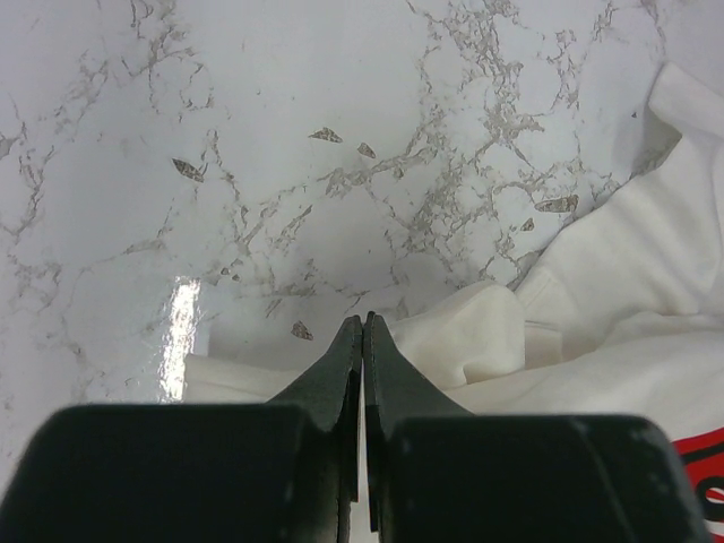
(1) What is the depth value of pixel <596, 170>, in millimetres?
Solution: Depth: 238 mm.
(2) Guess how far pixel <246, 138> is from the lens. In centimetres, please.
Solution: 19.8 cm.
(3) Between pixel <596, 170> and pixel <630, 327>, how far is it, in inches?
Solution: Around 3.4 in.
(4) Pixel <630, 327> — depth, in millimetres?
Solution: It's roughly 226 mm from the lens.
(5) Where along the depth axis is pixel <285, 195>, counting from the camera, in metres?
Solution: About 0.201 m from the camera.
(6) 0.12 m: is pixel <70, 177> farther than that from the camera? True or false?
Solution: True
